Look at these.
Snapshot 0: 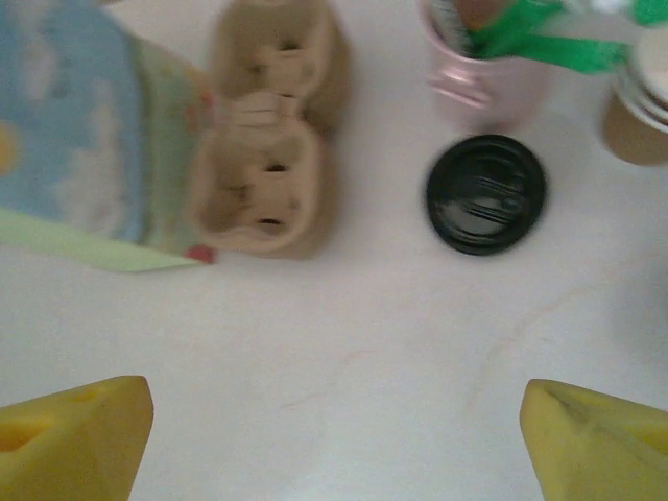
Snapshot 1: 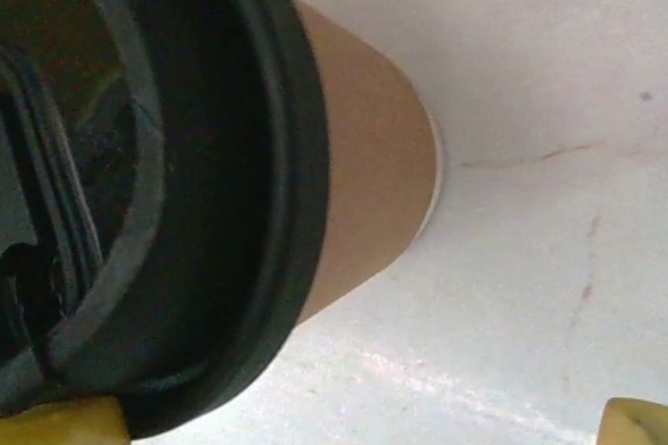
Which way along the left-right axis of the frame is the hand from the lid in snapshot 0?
Left.
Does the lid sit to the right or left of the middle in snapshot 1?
Left.
